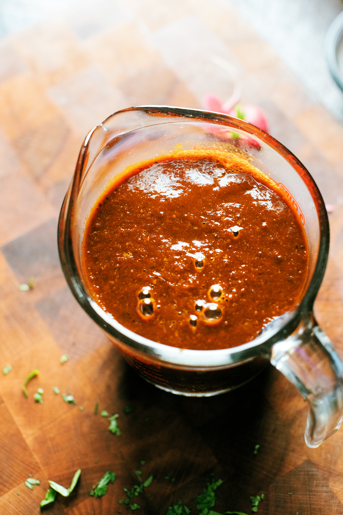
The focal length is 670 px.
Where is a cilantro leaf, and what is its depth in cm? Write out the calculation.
Pixel: (62, 488)
Edges: (55, 491), (80, 473)
Size in pixels = √((80 - 55)² + (491 - 473)²) = 31 px
Real size ≈ 1.4 cm
Distance = focal length · real size / size in pixels = 670 · 1.4 / 31 = 30.3 cm
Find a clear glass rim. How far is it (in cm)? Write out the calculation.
Pixel: (162, 348)
Edges: (101, 124), (267, 357)
Size in pixels = √((267 - 101)² + (357 - 124)²) = 286 px
Real size ≈ 11.1 cm
Distance = focal length · real size / size in pixels = 670 · 11.1 / 286 = 26.0 cm
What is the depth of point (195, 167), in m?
0.302
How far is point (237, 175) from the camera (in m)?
0.299
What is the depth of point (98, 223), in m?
0.293
